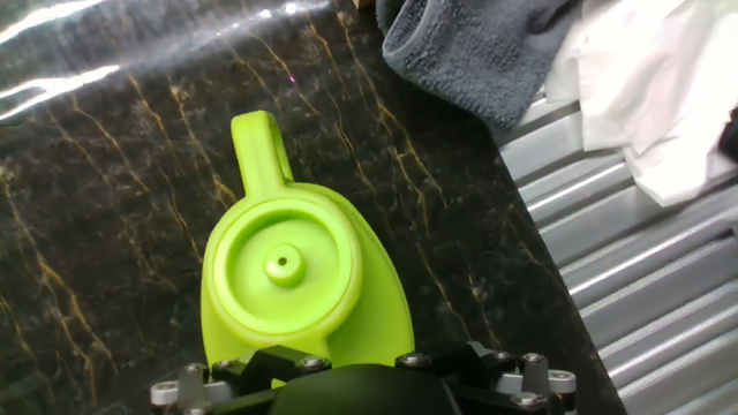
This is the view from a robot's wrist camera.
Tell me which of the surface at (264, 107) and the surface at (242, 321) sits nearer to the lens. The surface at (242, 321) is nearer the lens.
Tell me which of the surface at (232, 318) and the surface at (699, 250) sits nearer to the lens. The surface at (232, 318) is nearer the lens.
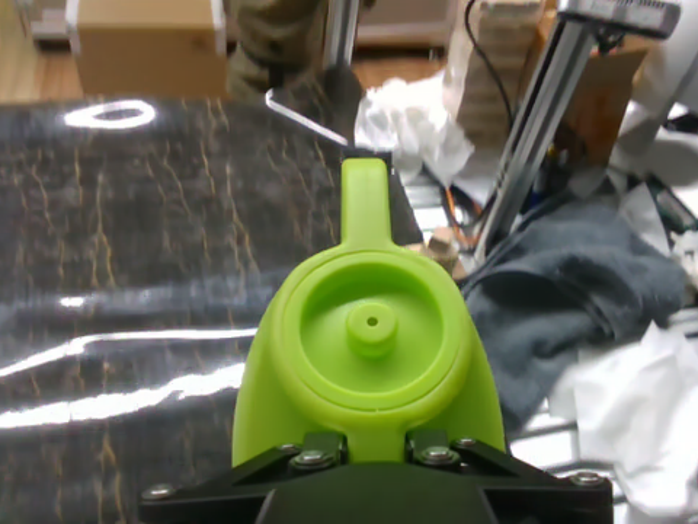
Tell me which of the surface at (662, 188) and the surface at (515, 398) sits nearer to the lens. The surface at (515, 398) is nearer the lens.
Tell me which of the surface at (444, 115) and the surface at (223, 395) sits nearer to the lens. The surface at (223, 395) is nearer the lens.
